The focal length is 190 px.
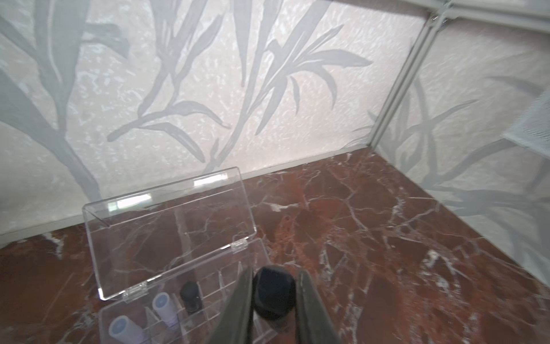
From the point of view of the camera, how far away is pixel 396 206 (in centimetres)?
49.2

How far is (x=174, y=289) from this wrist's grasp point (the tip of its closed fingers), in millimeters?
197

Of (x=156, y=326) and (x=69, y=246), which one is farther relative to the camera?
(x=69, y=246)

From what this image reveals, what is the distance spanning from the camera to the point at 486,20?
42.2cm

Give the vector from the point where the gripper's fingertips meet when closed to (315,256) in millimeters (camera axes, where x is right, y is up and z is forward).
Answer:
(79, -101, 270)

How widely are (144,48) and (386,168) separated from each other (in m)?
0.651

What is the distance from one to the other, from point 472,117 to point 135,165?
79.8cm

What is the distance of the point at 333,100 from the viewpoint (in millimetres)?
534

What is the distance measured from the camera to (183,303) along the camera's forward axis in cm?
23.3

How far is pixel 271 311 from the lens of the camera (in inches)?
3.16

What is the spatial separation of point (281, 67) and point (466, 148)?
533 mm

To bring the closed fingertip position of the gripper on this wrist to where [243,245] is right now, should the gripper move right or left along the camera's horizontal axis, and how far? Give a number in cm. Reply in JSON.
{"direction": "left", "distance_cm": 4.0}

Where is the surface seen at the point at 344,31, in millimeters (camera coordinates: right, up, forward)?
(155, 287, 425)

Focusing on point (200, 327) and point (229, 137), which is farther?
point (229, 137)

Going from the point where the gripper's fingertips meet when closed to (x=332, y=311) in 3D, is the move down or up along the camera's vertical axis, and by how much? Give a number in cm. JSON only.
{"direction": "down", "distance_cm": 15.7}

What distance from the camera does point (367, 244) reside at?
0.400 metres

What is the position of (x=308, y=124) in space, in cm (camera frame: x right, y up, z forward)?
(9.8, 12.3, 54.2)

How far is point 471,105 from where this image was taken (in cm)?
49.2

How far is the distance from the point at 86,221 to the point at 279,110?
1.266 feet

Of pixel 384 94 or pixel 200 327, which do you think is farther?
pixel 384 94

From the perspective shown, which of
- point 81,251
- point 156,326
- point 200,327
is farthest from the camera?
point 81,251

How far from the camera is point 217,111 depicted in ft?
1.290

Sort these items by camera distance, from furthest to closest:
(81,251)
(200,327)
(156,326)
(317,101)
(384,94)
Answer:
(384,94)
(317,101)
(81,251)
(200,327)
(156,326)

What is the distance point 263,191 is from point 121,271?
0.966 ft

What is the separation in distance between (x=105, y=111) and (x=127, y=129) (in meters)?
0.038

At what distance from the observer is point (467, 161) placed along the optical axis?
1.696 feet

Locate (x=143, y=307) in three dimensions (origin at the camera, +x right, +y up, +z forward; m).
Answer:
(-0.145, -0.141, 0.213)
